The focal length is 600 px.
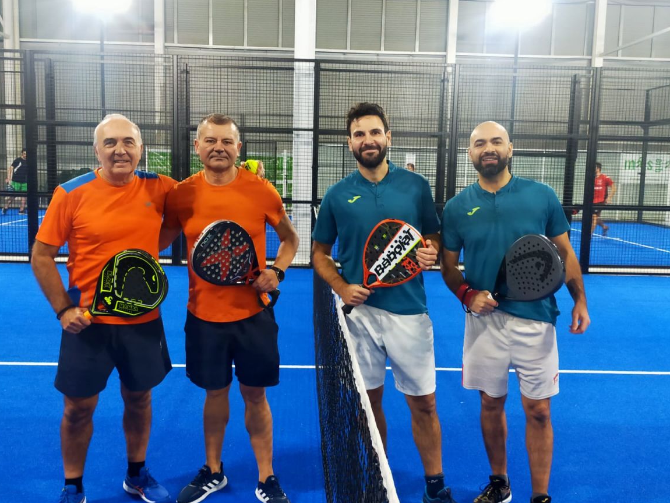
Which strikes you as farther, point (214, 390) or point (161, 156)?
point (161, 156)

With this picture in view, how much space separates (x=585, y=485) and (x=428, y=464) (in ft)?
3.37

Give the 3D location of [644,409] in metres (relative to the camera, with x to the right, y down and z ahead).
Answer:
(2.28, 1.17, 4.47)

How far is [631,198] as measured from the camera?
17418 mm

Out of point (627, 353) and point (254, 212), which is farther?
point (627, 353)

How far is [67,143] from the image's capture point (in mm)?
10327

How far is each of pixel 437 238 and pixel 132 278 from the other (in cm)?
151

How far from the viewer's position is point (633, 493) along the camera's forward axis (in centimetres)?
331

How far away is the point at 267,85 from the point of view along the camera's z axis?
15.8 meters

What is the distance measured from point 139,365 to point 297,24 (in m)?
8.26

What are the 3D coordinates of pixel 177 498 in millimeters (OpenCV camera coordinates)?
(-821, 1282, 3122)

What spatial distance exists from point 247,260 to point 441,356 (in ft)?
10.6

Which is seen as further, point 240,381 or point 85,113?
point 85,113

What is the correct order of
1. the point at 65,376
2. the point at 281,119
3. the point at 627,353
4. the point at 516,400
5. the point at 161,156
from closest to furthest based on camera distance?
the point at 65,376 < the point at 516,400 < the point at 627,353 < the point at 161,156 < the point at 281,119

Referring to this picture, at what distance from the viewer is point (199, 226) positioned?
2892mm

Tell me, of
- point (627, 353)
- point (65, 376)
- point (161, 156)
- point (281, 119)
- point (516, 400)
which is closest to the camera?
point (65, 376)

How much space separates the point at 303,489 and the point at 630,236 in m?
15.5

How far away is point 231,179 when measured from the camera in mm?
2956

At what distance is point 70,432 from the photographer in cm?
290

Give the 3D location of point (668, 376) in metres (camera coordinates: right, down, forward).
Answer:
(2.87, 1.08, 5.20)

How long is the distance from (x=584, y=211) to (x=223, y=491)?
8.05m

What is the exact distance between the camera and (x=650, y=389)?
4889 mm

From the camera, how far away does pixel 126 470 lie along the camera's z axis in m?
3.41
